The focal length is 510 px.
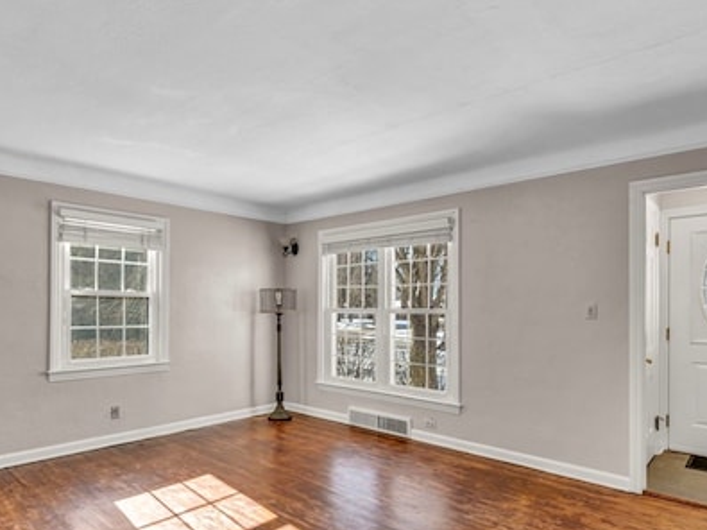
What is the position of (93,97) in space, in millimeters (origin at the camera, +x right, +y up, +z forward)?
(-1506, 959, 3005)

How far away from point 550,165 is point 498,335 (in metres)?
1.43

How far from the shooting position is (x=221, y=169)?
4.48m

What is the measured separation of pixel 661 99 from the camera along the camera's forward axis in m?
3.08

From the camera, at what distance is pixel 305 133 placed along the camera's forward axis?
3.62 m

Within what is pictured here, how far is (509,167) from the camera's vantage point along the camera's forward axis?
170 inches

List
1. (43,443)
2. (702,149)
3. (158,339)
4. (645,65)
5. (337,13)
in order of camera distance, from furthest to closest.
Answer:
(158,339) → (43,443) → (702,149) → (645,65) → (337,13)

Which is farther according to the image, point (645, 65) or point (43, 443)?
point (43, 443)

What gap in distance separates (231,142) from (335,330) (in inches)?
104

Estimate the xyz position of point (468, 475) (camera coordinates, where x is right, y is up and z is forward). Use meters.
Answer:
(0.88, -1.62, 3.82)

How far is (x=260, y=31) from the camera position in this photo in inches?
91.3

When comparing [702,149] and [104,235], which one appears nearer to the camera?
[702,149]

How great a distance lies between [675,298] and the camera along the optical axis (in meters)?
4.71

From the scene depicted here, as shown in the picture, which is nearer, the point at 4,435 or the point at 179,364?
the point at 4,435

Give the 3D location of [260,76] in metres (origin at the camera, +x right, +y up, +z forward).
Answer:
(-0.49, 0.98, 2.75)

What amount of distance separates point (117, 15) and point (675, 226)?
473 cm

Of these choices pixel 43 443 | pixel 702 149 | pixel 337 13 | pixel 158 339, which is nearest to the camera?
pixel 337 13

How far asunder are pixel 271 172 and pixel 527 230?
2248 millimetres

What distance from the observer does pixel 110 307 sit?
185 inches

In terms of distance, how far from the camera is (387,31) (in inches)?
91.5

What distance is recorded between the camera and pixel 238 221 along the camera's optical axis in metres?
5.76

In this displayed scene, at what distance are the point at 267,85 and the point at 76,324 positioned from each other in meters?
2.98

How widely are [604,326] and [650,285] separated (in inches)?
30.5
